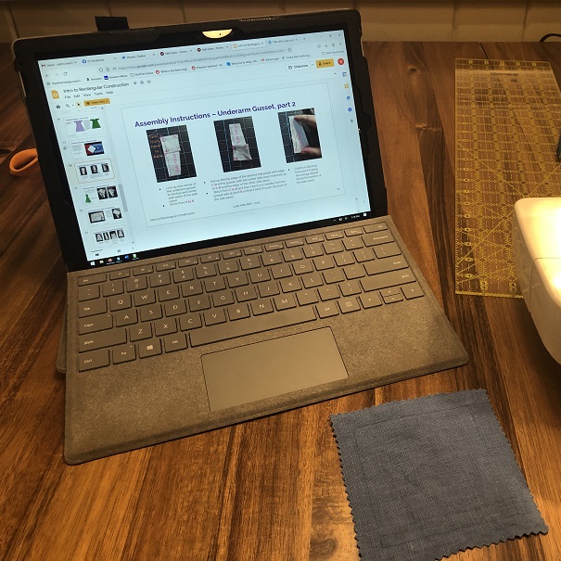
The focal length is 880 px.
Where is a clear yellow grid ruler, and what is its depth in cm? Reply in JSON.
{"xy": [504, 162], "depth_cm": 96.4}
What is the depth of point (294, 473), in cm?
63.3
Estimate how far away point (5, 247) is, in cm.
83.1
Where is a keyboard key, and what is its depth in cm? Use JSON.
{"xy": [251, 325], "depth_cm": 72.3}
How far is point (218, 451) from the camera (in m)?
0.645
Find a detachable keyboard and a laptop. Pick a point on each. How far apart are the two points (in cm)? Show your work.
Detachable keyboard: at (238, 292), depth ≈ 74.7 cm
Laptop: at (221, 225), depth ≈ 77.9 cm
Difference across the image ≈ 6.2 cm
Depth difference = 77.9 - 74.7 = 3.2 cm
Total distance = sqrt(difference across the image^2 + depth difference^2) = sqrt(6.2^2 + 3.2^2) = 7.0 cm
